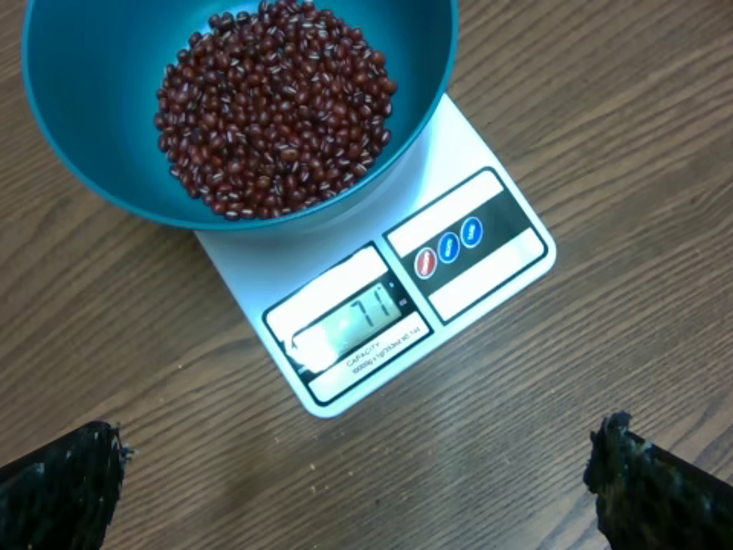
What is the distance between the surface at (153,37) and the surface at (715,25), measured point to point? Tell me briefly.
Answer: Estimated: 12.6 inches.
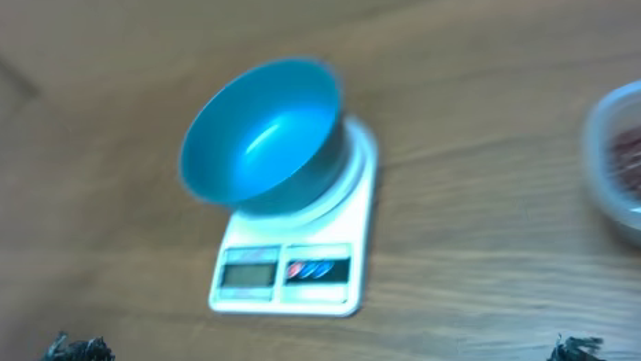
What is the distance between the surface at (6,209) and the surface at (538,6), measured point to point? Tell me briefly.
Answer: Estimated: 32.9 inches.
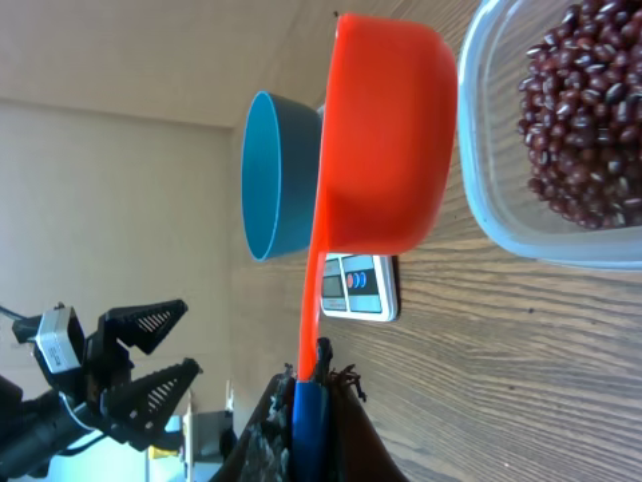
What is the distance between the surface at (24,248) and the surface at (266,264), measured point to point? Tell me briefly.
Answer: Estimated: 23.5 inches.
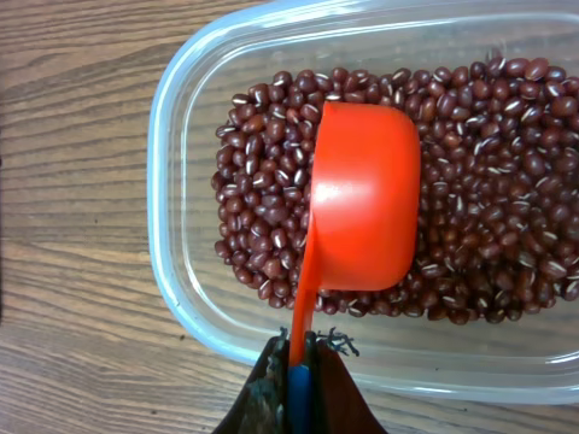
What is the distance between the surface at (0,62) and the surface at (299,116), measured point to point? Tell me briefly.
Answer: Estimated: 9.3 inches.
